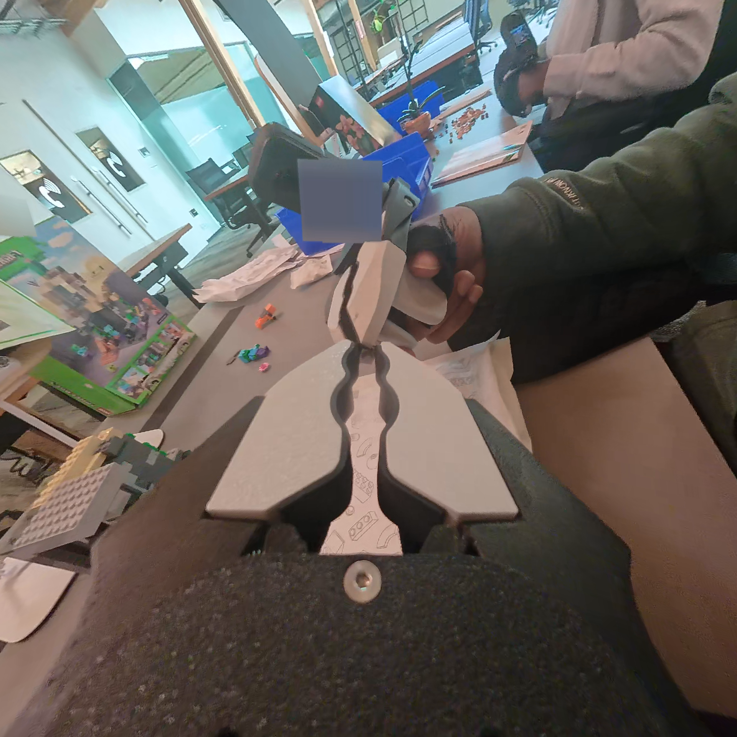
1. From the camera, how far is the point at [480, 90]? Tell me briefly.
Maybe 113.4 cm.
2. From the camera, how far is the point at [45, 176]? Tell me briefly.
Maybe 381.1 cm.
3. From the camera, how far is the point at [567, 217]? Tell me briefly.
Maybe 23.0 cm.
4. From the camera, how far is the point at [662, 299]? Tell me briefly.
Maybe 22.4 cm.
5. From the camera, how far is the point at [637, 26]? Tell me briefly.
Maybe 63.5 cm.
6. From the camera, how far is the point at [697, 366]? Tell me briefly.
Maybe 18.9 cm.
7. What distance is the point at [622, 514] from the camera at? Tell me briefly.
The depth is 16.6 cm.
